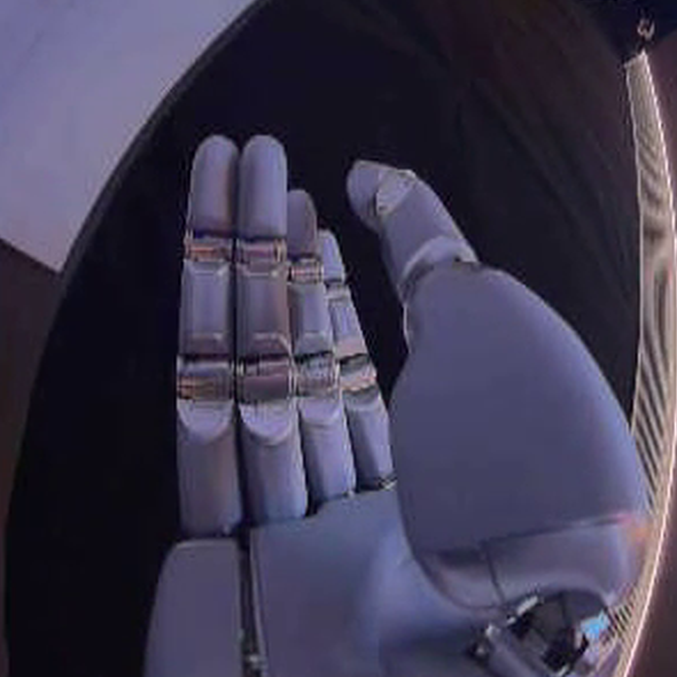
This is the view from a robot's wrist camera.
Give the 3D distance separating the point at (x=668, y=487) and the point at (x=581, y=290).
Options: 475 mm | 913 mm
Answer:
913 mm
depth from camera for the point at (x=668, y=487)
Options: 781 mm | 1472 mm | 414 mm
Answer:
781 mm
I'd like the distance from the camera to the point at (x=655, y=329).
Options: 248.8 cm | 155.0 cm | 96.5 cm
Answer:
96.5 cm
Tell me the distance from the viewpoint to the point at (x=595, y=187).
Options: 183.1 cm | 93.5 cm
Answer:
93.5 cm
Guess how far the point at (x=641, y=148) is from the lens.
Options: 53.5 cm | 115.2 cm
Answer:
115.2 cm
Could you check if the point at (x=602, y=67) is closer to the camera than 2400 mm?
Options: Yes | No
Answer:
Yes
